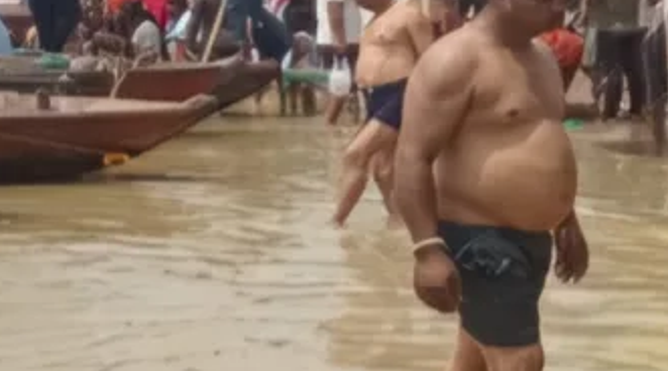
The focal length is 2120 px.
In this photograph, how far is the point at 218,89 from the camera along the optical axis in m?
15.7

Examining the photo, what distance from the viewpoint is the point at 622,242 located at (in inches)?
409

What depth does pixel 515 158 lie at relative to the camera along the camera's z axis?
5408 millimetres

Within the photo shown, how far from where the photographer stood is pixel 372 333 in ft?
26.4

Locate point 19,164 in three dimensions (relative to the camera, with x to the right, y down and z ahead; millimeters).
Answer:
(-1854, -126, 12600)

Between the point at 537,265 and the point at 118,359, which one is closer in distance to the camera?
the point at 537,265

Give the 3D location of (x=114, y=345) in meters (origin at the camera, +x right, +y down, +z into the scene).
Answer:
(-0.81, 0.59, 7.88)

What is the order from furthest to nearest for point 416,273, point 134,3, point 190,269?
1. point 134,3
2. point 190,269
3. point 416,273

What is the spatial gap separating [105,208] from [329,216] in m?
1.33

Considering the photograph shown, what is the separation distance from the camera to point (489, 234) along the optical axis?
5.40 meters

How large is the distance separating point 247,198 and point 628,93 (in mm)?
6112

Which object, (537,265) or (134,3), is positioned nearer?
(537,265)

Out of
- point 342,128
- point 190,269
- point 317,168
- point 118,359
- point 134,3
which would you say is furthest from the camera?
point 134,3

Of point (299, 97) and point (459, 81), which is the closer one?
point (459, 81)

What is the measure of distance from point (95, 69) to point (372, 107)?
16.6ft

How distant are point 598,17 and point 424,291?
1113 cm

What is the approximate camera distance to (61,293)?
9.04m

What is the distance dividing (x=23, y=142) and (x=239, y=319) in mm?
4293

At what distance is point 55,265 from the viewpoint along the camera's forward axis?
9808mm

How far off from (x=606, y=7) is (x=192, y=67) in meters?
3.20

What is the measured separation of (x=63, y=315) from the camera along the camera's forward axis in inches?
335

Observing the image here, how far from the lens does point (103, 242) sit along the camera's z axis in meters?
10.5

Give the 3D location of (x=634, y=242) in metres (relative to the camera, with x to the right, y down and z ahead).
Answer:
(1.48, 0.28, 10.38)
